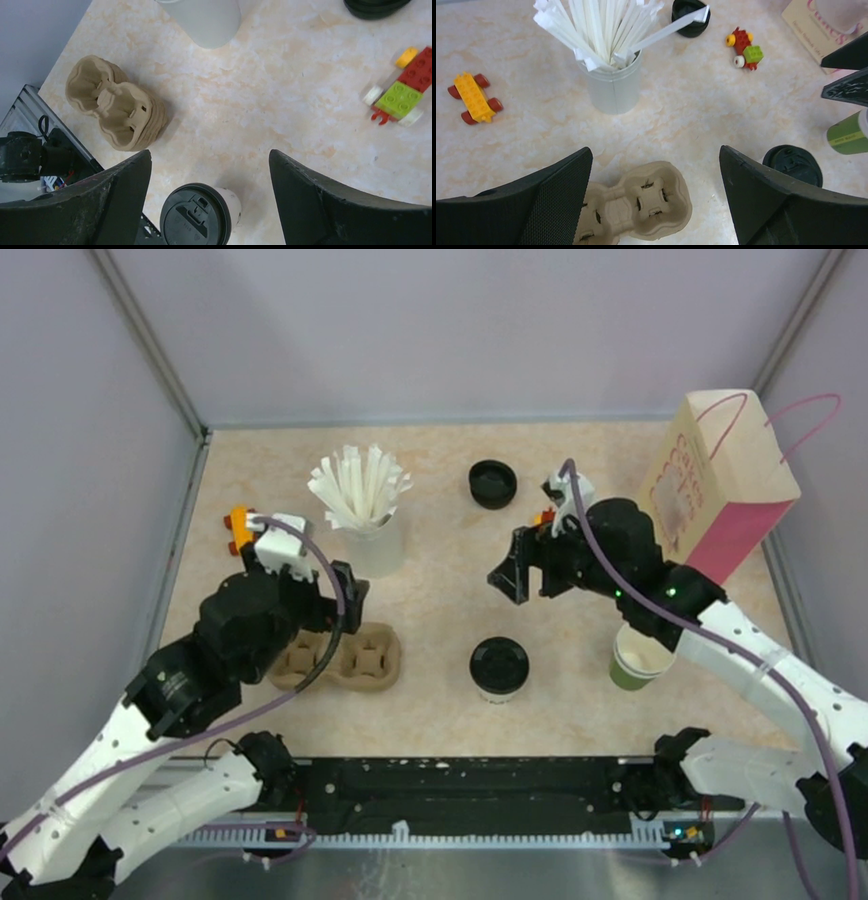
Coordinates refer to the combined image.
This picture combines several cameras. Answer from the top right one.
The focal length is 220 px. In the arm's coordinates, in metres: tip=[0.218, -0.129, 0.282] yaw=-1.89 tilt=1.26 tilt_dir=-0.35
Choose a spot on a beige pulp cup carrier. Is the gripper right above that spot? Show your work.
Beige pulp cup carrier: pixel (647, 201)
Where the gripper would land: (642, 187)
Gap right in the image: about 0.009 m
Gap up in the image: about -0.022 m
Image right, in the arm's axes = (cos(yaw), sin(yaw)) = (cos(-1.89), sin(-1.89)) = (-0.314, -0.949)
Image up, in the arm's axes = (-sin(yaw), cos(yaw)) = (0.949, -0.314)
Move = gap right * image right + gap up * image up = 0.009 * (-0.314, -0.949) + (-0.022) * (0.949, -0.314) = (-0.024, -0.002) m
New position = tip + move = (0.218, -0.129) + (-0.024, -0.002) = (0.194, -0.131) m
Length of the move = sqrt((-0.024)^2 + (-0.002)^2) = 0.024 m
Lined up (within 0.02 m)? 0.024 >= 0.02, so no
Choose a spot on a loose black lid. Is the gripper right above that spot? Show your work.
Loose black lid: pixel (692, 30)
Where the gripper would land: (642, 187)
Gap right in the image: about 0.110 m
Gap up in the image: about 0.358 m
Image right, in the arm's axes = (cos(yaw), sin(yaw)) = (cos(-1.89), sin(-1.89)) = (-0.314, -0.949)
Image up, in the arm's axes = (-sin(yaw), cos(yaw)) = (0.949, -0.314)
Move = gap right * image right + gap up * image up = 0.110 * (-0.314, -0.949) + 0.358 * (0.949, -0.314) = (0.305, -0.217) m
New position = tip + move = (0.218, -0.129) + (0.305, -0.217) = (0.523, -0.346) m
Length of the move = sqrt(0.305^2 + (-0.217)^2) = 0.374 m
Lined up (within 0.02 m)? 0.374 >= 0.02, so no
